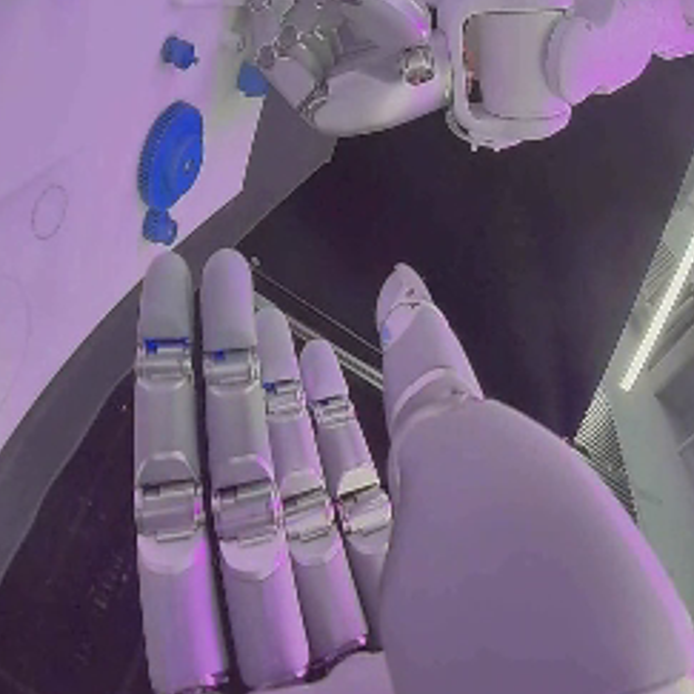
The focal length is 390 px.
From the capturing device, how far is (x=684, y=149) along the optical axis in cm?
100.8

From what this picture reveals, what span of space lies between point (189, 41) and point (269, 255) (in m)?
0.840

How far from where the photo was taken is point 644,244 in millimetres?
1098

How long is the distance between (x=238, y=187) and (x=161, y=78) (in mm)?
212

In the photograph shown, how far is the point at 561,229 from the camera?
3.597ft

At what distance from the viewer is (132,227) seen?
0.256m

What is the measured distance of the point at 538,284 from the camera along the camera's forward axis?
3.761 feet

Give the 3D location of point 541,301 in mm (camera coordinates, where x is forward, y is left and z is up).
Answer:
(1161, -630, 135)

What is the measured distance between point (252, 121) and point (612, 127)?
1.198 metres

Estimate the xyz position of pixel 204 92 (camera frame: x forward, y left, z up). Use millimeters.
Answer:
(268, 112, 152)

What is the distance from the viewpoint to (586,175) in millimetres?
1047

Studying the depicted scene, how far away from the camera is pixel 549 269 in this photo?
1.134 meters

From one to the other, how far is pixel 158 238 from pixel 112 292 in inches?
1.79

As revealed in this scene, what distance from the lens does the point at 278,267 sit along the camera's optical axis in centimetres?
104.1

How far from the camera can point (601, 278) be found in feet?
3.735

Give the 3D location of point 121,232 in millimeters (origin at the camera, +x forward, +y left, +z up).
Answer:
(246, 155, 64)
